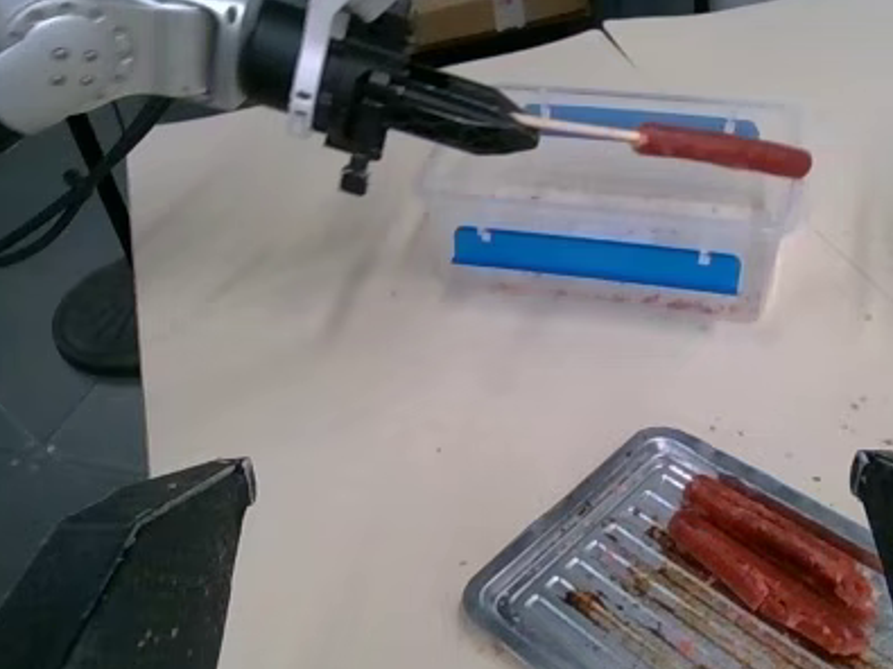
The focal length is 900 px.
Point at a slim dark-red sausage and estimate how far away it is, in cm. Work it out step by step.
Pixel: (760, 586)
Edges: (669, 527), (863, 652)
Apparent span = √((863 − 669)² + (652 − 527)²) = 231 px
Actual span ≈ 8.5 cm
Distance = focal length × actual span / apparent span = 900 × 8.5 / 231 = 33.1 cm
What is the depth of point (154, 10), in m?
0.359
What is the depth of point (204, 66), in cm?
38.5
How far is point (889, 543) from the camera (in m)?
0.096
